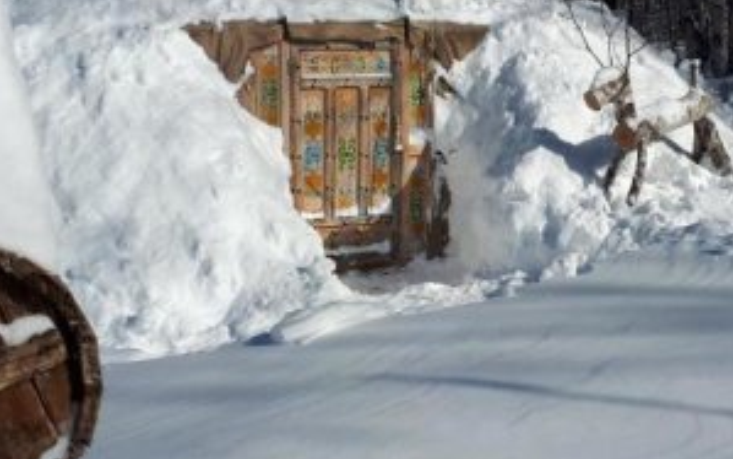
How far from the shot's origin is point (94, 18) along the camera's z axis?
31.1 feet

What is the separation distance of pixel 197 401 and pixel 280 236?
4.87 meters

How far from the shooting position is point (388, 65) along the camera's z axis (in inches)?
392

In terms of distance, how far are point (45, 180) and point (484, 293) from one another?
4.31 metres

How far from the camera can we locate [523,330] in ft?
13.4

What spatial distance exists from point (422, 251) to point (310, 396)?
6512 mm

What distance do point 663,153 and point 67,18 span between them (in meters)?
4.95

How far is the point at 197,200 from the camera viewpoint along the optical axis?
8668 millimetres

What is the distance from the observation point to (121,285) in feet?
27.1

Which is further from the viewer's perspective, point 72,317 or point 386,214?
point 386,214

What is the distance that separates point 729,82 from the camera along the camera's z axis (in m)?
14.6

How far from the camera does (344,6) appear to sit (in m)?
9.74

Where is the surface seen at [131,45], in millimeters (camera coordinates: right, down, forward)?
(-1806, -1430, 9285)

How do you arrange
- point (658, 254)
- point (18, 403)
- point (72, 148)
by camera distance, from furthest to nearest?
point (72, 148)
point (658, 254)
point (18, 403)

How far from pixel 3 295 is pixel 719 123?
380 inches

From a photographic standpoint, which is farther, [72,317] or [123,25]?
[123,25]

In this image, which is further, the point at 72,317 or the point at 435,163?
the point at 435,163

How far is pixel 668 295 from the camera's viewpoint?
13.9 ft

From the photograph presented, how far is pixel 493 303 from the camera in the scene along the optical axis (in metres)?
4.65

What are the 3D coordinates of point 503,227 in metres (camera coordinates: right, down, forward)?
(1.14, -0.02, 9.67)

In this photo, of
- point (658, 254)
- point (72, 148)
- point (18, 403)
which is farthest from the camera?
point (72, 148)

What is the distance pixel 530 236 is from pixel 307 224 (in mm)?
1785

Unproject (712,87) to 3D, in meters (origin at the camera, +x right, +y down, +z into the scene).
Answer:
(4.06, -1.67, 13.42)
